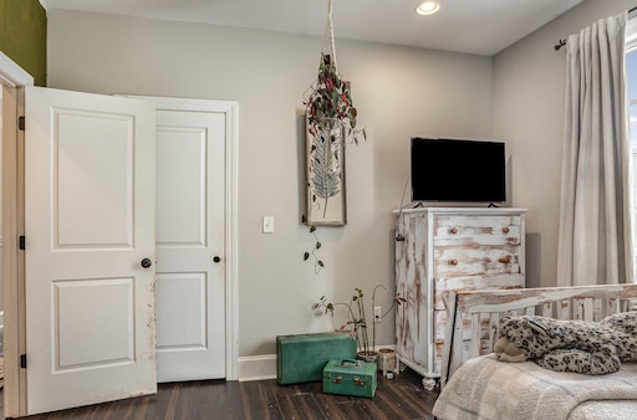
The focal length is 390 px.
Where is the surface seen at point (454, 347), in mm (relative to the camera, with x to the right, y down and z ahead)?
(554, 565, 1603)

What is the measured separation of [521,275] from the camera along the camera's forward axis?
2.87 m

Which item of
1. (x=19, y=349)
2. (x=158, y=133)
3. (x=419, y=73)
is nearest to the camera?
(x=19, y=349)

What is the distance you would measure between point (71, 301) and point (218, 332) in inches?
38.7

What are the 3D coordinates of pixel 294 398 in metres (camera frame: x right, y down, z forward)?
(-0.16, 1.25, 2.51)

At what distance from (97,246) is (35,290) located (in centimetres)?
42

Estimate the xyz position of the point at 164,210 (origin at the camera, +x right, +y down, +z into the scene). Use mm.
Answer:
(-1093, 7, 2717)

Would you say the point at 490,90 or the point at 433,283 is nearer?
the point at 433,283

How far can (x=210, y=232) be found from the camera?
2.80m

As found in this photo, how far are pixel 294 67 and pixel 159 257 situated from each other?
175 cm

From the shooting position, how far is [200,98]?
2845 millimetres

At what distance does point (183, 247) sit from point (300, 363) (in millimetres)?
1173

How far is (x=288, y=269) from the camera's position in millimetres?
2973

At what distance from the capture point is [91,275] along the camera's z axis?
238 cm

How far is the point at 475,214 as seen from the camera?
2.78 metres

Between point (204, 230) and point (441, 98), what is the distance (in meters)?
2.22

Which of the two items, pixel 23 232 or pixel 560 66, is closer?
pixel 23 232

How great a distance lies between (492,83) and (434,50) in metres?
0.61

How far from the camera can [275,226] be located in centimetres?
296

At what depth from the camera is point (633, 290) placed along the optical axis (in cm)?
186

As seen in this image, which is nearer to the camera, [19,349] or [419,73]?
[19,349]

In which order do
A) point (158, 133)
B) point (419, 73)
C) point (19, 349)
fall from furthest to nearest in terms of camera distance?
point (419, 73)
point (158, 133)
point (19, 349)

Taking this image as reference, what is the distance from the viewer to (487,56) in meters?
3.54
